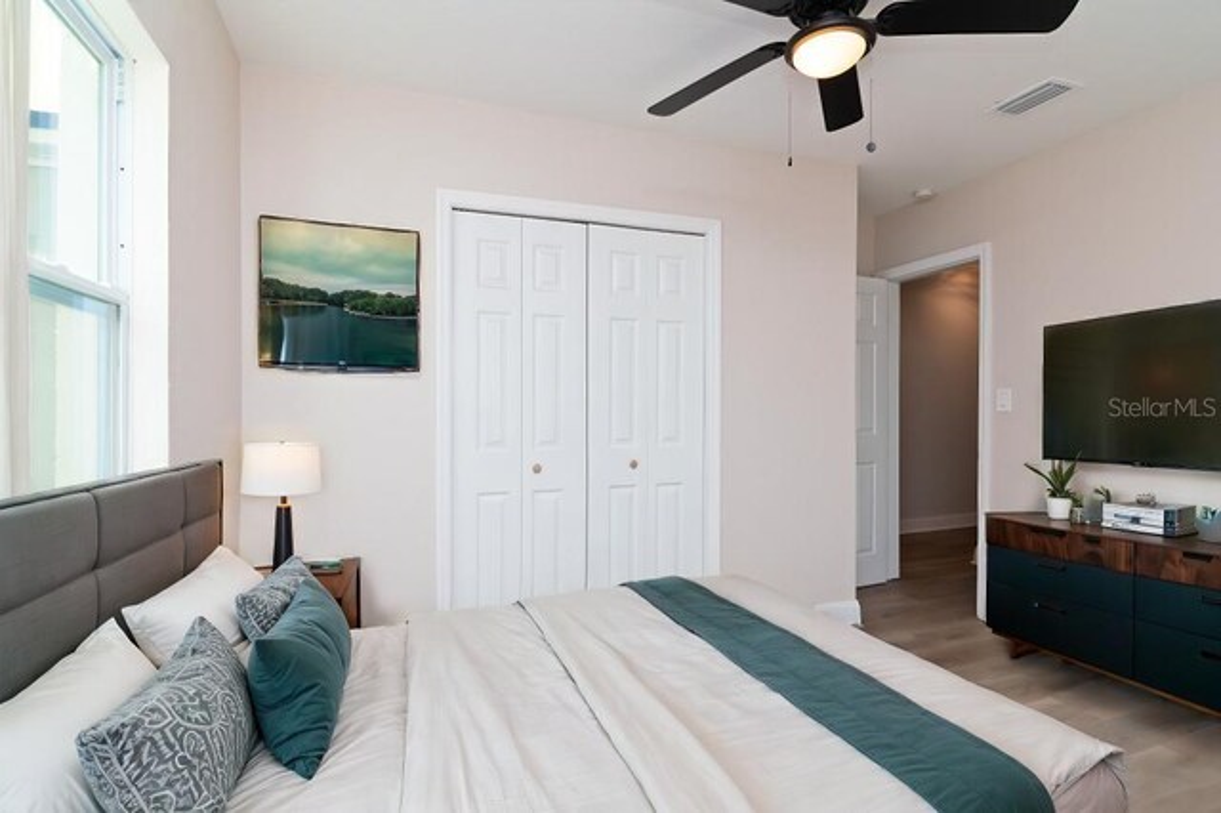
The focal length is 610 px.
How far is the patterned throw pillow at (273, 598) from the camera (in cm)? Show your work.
Opposite edges: (238, 624), (310, 571)
Actual size ≈ 23.1 cm
Size in the image = sqrt((310 - 238)^2 + (624 - 571)^2) = 89 px
Depth = focal length * actual size / size in the image = 610 * 23.1 / 89 = 158.3 cm
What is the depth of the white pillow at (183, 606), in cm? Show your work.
Opposite edges: (142, 652), (262, 574)
Actual size ≈ 34.4 cm
Size in the image = sqrt((262 - 142)^2 + (652 - 574)^2) = 143 px
Depth = focal length * actual size / size in the image = 610 * 34.4 / 143 = 146.7 cm
